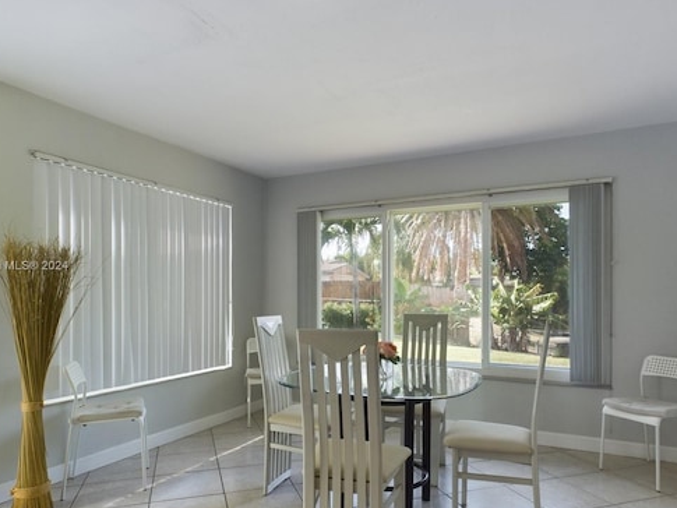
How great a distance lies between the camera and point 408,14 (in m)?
2.16

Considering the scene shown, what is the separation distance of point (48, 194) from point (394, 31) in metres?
2.48

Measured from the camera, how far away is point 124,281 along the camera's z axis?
366 centimetres

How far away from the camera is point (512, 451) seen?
243 centimetres

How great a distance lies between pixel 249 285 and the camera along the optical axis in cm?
511

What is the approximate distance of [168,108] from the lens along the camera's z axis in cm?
331

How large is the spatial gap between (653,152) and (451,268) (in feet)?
6.00

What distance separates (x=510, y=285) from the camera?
418cm

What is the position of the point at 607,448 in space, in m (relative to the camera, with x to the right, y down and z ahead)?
(2.13, 1.54, 3.70)

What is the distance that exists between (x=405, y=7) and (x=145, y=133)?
2579mm

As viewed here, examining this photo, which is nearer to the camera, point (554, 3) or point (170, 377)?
point (554, 3)

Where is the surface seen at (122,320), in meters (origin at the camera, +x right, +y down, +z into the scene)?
(-1.68, 0.52, 3.64)

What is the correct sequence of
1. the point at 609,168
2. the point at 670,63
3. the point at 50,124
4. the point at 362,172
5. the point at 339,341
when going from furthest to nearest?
the point at 362,172
the point at 609,168
the point at 50,124
the point at 670,63
the point at 339,341

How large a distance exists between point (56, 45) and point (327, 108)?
1620 mm

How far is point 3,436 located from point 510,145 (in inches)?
171

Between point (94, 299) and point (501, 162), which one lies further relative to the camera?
point (501, 162)

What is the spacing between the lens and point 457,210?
4479 mm

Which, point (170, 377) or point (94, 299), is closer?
point (94, 299)

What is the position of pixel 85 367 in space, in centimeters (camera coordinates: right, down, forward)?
(-181, 82, 335)

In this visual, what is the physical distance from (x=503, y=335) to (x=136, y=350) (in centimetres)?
313

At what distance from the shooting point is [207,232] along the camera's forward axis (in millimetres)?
4544

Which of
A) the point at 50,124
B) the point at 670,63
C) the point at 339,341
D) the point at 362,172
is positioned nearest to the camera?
the point at 339,341

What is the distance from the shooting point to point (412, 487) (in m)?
2.53
